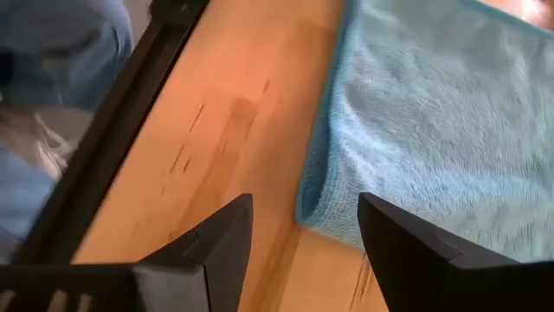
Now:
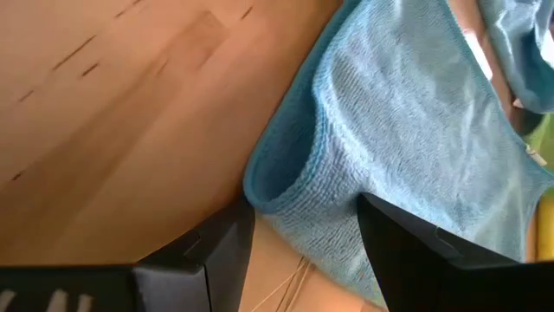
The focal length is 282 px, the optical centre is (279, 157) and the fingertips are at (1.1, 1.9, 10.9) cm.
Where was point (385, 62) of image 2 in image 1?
[396, 65]
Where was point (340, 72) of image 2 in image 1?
[353, 93]
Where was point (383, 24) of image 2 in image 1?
[382, 36]
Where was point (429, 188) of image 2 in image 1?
[488, 158]
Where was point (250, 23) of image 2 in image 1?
[271, 91]
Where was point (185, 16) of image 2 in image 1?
[228, 108]
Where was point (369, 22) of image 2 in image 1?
[366, 42]
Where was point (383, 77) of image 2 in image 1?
[396, 79]
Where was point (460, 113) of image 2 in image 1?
[507, 70]
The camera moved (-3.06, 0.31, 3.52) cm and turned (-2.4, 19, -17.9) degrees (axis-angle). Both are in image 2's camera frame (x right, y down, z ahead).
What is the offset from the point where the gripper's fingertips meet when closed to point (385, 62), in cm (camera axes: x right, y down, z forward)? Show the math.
Match in image 1: (396, 65)
Lens distortion: small
Corrected for the turn = (396, 65) rotated by (2.4, -19, 17.9) degrees = (320, 84)
Parallax in x = 320 - 385 = -65 px
Pixels from centre = 320 - 279 = 41 px
Depth = (focal length · move right - pixels from centre · move ahead) / parallax = (282 · (-3.06) - 41 · 3.52) / (-65) = (-862.92 - 144.32) / (-65) = -1007.24 / (-65) = 15.5 cm
Right of the camera = (x - centre x) · depth / focal length = (385 - 279) · 15.5 / 282 = 5.8 cm
Down from the camera = (y - centre y) · depth / focal length = (62 - 157) · 15.5 / 282 = -5.2 cm
Offset = (right, down, depth) - fingertips = (5.8, -5.2, 15.5) - (1.1, 1.9, 10.9) = (4.7, -7.1, 4.6) cm
Between the fingers? no
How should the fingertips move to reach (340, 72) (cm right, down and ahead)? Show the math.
Match in image 1: (353, 93)
Lens distortion: small
Corrected for the turn = (353, 93) rotated by (2.4, -19, 17.9) degrees = (277, 94)
Parallax in x = 277 - 340 = -63 px
Pixels from centre = 277 - 279 = -2 px
Depth = (focal length · move right - pixels from centre · move ahead) / parallax = (282 · (-3.06) - (-2) · 3.52) / (-63) = (-862.92 - (-7.04)) / (-63) = -855.88 / (-63) = 13.6 cm
Right of the camera = (x - centre x) · depth / focal length = (340 - 279) · 13.6 / 282 = 2.9 cm
Down from the camera = (y - centre y) · depth / focal length = (72 - 157) · 13.6 / 282 = -4.1 cm
Offset = (right, down, depth) - fingertips = (2.9, -4.1, 13.6) - (1.1, 1.9, 10.9) = (1.8, -6.0, 2.7) cm
Between the fingers? no
